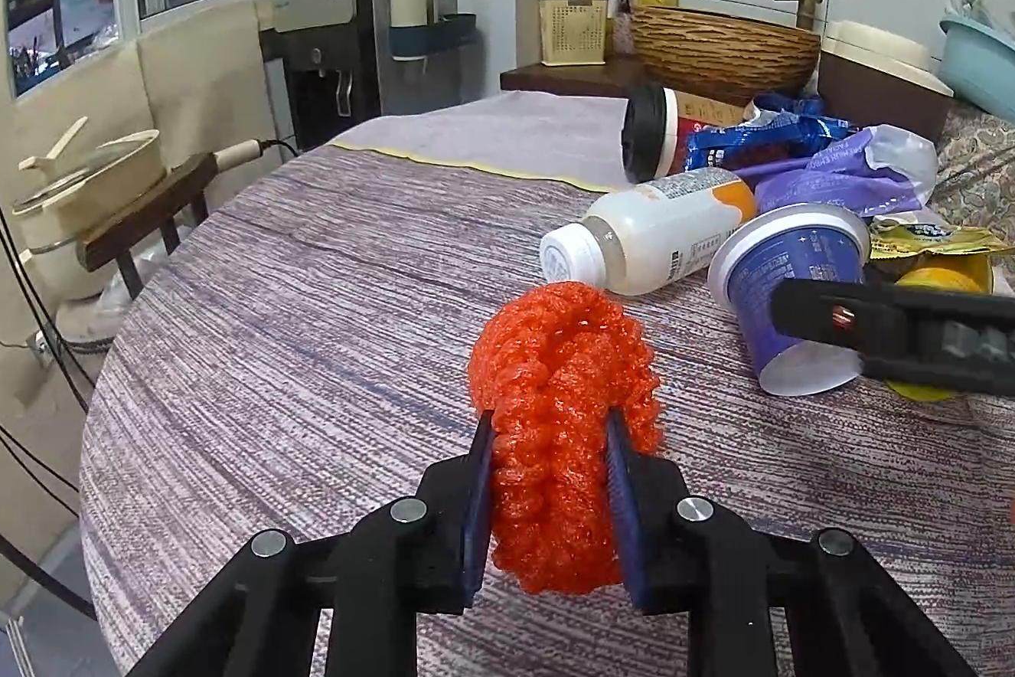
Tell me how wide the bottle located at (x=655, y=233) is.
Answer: 2.2 inches
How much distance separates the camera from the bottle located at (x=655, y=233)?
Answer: 9.5 inches
